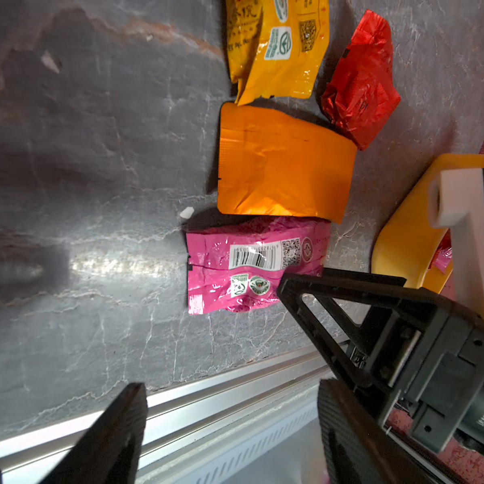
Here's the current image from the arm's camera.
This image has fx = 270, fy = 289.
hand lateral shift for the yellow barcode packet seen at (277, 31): 0.02 meters right
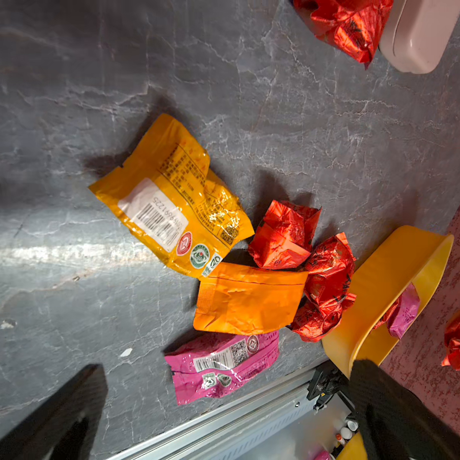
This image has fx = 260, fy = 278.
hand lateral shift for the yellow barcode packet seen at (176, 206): 0.03 meters left
